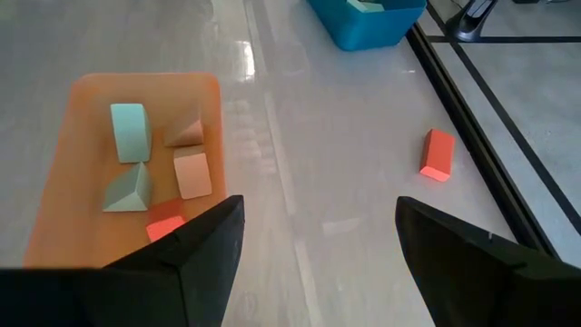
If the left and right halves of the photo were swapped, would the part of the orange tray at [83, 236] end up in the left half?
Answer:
no
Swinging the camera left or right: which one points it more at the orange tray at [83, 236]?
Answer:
left
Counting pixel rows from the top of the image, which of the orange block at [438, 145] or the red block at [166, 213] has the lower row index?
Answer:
the orange block
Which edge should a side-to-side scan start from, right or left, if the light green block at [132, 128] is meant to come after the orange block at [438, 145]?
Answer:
right
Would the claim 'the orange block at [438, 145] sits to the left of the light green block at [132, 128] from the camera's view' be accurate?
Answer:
no
